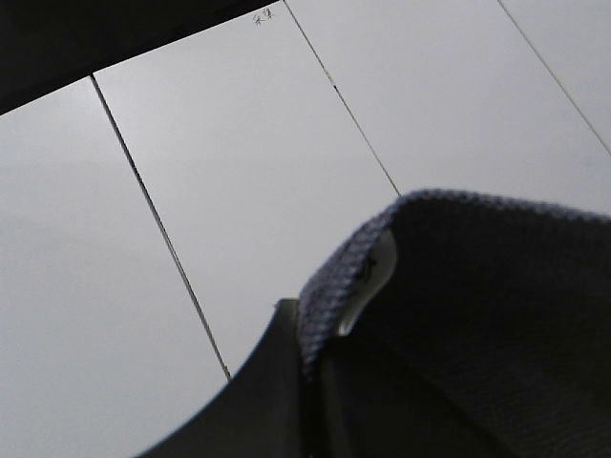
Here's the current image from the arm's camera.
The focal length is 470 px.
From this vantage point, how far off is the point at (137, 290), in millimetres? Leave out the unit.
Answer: 643
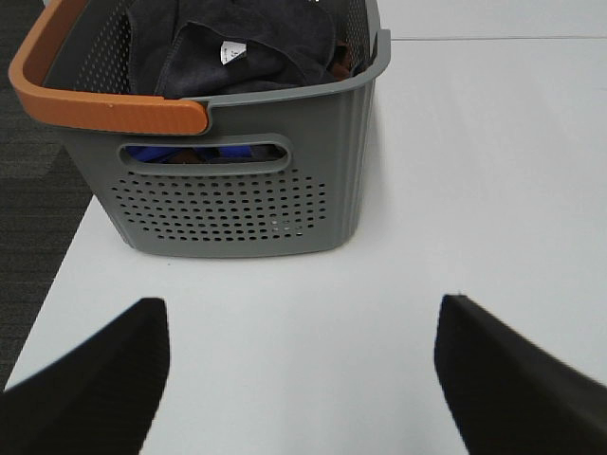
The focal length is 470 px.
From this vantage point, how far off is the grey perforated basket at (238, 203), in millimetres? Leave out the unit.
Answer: 372
